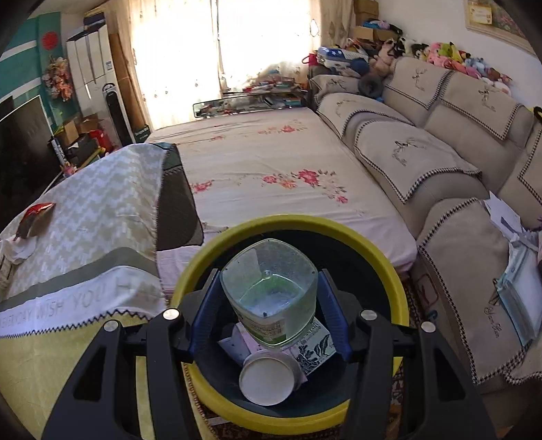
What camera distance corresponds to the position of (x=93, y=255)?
0.550 ft

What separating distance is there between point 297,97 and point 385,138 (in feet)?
4.896

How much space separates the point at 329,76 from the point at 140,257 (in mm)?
2009

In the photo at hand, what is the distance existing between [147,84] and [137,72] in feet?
0.773

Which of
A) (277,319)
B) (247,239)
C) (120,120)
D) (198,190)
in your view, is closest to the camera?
(277,319)

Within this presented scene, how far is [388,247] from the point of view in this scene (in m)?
0.751

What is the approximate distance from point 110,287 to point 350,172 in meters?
1.203

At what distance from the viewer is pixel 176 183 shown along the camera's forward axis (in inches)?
16.40

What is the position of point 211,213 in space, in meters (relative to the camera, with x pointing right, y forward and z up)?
(-0.273, 0.946, 0.030)

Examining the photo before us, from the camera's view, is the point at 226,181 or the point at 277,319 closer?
the point at 277,319

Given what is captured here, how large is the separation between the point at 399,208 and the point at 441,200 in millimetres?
236

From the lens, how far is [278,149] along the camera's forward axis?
1.360 meters

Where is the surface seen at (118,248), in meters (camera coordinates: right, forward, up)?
(-0.152, 0.170, -0.028)

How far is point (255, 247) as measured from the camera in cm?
12.5

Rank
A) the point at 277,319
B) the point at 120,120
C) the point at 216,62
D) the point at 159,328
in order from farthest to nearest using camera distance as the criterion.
the point at 216,62, the point at 120,120, the point at 277,319, the point at 159,328

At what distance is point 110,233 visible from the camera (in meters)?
0.185

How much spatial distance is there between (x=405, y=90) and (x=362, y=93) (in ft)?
1.347

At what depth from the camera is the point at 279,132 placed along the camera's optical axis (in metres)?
1.577

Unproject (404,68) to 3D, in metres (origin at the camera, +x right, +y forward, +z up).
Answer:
(1.114, 1.156, 1.269)

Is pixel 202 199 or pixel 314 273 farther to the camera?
pixel 202 199

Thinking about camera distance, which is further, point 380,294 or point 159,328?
point 380,294

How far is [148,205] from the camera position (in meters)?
0.250

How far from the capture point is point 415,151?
0.748 metres
